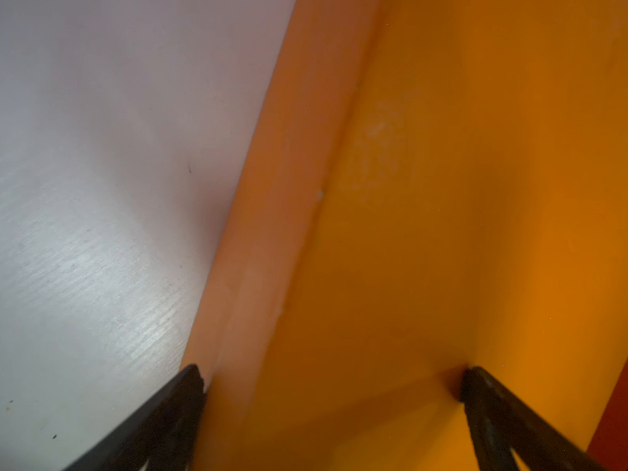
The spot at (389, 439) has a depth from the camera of 8.0 cm.
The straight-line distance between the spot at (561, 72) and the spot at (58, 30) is 18.5 cm.
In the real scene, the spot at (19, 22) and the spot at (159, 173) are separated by 6.8 cm, point to point.
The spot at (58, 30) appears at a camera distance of 11.4 cm.
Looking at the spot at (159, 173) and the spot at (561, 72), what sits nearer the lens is the spot at (561, 72).
